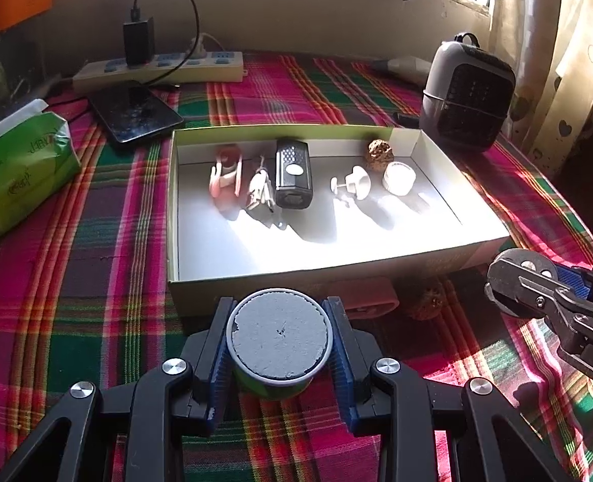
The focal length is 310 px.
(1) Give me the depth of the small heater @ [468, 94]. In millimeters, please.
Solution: about 296 mm
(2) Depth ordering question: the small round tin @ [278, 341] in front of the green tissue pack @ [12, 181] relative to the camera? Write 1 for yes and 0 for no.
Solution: 1
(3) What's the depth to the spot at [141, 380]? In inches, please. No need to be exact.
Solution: about 3 in
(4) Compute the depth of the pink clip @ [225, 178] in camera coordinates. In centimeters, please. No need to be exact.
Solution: about 23 cm
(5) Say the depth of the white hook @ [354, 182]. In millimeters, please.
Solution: about 241 mm
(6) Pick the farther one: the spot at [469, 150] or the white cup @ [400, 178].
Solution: the spot at [469, 150]
